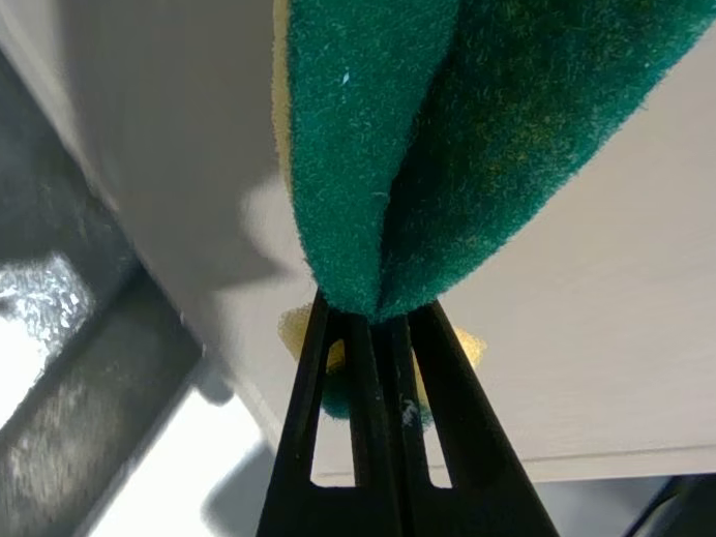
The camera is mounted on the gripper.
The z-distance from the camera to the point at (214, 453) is 34.8 cm.
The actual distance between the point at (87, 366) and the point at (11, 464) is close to 8.3 cm.
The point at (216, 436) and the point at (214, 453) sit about 0.9 cm from each other.
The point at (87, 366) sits 47.5 cm from the camera.
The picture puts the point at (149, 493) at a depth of 32.7 cm.
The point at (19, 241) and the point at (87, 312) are 6.8 cm apart.
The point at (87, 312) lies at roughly 48.0 cm from the camera.
